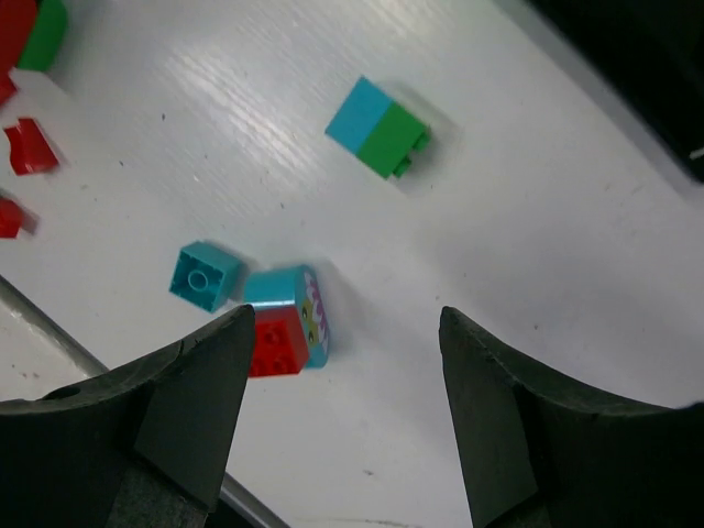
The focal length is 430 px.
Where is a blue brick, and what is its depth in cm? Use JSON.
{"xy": [367, 103], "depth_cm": 20.0}
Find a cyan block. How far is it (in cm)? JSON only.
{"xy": [206, 270], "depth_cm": 25.9}
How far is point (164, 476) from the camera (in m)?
0.08
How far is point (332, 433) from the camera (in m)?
0.30
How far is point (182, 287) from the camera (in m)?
0.27
